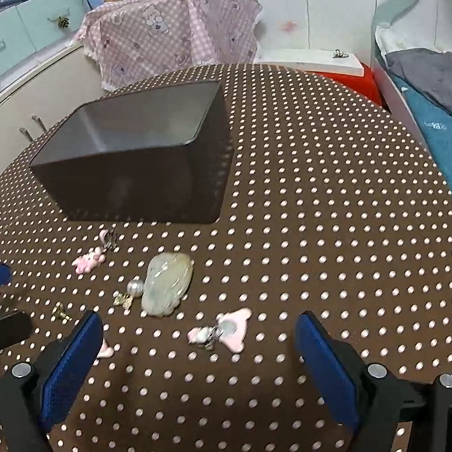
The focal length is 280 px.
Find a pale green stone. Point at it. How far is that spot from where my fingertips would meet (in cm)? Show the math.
Where the fingertips would meet: pixel (200, 317), depth: about 12.9 cm
Pale green stone: pixel (166, 284), depth: about 16.5 cm
Forward = object depth - fingertip depth = 16.5 - 12.9 = 3.6 cm
Right of the fingertips: about -2.0 cm
Down from the fingertips: about -1.1 cm
Total distance = sqrt(forward^2 + right^2 + down^2) = sqrt(3.6^2 + (-2.0)^2 + (-1.1)^2) = 4.3 cm
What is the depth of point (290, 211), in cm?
18.6
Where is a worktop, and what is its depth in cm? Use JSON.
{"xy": [333, 227], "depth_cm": 17.2}
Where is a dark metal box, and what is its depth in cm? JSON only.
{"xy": [136, 164], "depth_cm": 16.3}
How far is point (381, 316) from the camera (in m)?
0.13
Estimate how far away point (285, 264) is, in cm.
16.4
